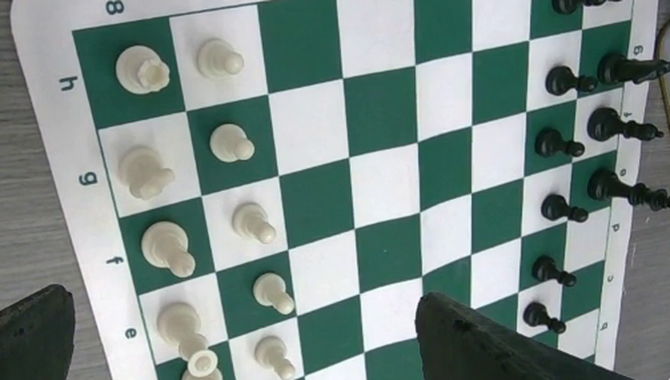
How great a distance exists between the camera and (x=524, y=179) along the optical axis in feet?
1.119

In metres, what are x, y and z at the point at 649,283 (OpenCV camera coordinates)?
(0.219, 0.067, 0.435)

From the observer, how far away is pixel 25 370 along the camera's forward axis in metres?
0.107

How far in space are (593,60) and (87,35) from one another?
0.883 ft

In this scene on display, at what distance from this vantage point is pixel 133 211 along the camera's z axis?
0.230 meters

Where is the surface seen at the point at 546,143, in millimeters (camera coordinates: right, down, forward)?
(114, -25, 335)

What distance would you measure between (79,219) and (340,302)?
0.139 m

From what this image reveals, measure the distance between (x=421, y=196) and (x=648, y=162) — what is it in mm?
177

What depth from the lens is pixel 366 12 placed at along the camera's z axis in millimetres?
262

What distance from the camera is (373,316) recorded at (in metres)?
0.312

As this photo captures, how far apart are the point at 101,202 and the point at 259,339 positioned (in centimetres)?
10.5

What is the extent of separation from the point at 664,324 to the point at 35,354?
46.9cm

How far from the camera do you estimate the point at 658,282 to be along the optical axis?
44.0cm

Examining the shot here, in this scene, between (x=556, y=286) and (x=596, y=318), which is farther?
(x=596, y=318)

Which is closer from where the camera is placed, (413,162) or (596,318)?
(413,162)

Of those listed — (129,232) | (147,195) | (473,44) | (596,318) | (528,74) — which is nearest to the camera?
(147,195)

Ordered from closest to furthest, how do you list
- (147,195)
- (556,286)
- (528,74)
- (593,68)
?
(147,195), (528,74), (593,68), (556,286)

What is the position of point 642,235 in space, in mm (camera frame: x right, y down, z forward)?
(204, 32, 415)

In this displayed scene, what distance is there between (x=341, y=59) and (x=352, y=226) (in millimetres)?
80

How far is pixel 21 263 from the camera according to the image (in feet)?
0.694

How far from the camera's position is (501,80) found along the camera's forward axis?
31.3 centimetres

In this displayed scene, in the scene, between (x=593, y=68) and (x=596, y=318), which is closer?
(x=593, y=68)

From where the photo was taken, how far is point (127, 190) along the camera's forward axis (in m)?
0.226
